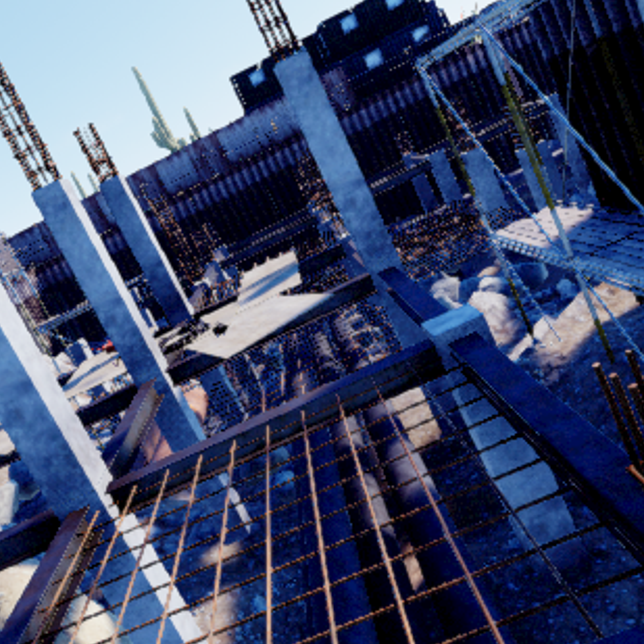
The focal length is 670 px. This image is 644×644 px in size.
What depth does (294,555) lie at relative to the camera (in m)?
13.8

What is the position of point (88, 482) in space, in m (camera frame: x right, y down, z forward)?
(-2.85, 1.94, 7.81)

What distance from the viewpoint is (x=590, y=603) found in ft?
26.6

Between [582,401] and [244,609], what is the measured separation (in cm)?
703

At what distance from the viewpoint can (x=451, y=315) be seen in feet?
26.7

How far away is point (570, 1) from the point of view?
35.6ft

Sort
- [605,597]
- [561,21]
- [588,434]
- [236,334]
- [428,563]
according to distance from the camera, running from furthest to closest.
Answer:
[236,334], [561,21], [428,563], [605,597], [588,434]

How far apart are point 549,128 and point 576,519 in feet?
116

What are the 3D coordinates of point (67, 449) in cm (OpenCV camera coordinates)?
(-307, 152, 769)

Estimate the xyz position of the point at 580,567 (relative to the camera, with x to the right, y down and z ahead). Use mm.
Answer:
(3062, 2976, 8569)

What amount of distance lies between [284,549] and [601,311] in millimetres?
8097

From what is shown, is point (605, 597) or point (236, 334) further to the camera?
point (236, 334)

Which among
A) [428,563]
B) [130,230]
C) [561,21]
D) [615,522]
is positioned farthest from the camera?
[130,230]

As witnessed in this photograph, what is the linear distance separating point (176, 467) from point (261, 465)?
28.4 ft

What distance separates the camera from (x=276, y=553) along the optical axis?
14.1m

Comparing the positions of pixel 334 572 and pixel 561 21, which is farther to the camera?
pixel 561 21

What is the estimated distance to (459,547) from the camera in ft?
29.4

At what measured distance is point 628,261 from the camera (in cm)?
1005

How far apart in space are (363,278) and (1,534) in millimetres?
7567

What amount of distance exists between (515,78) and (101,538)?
34.8m

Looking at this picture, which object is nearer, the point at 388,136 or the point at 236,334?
the point at 236,334

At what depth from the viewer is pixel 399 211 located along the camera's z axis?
1463 inches

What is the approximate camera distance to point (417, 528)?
9563 millimetres
